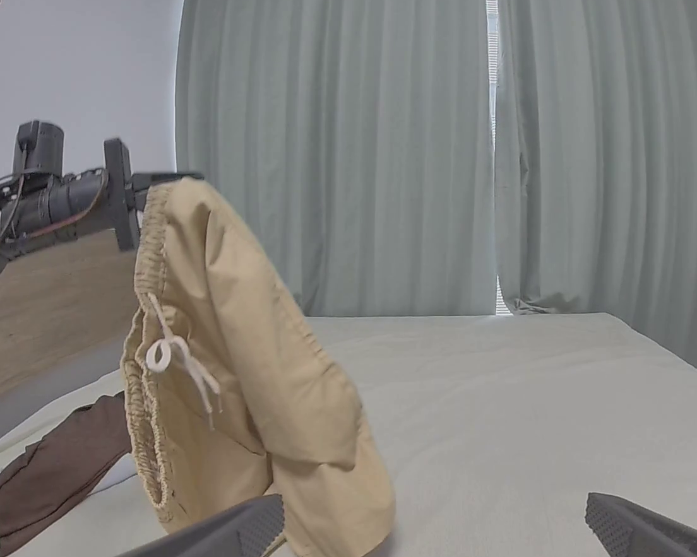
In this image, the depth of point 649,117 is roughly 993 millimetres.
From the viewpoint of this photo, point 453,402 is 645 millimetres away.
The estimated depth of point 290,168 from the camera is 1508 millimetres.
Checking point 483,352 against point 407,300, the farther from the camera turns out to be point 407,300.
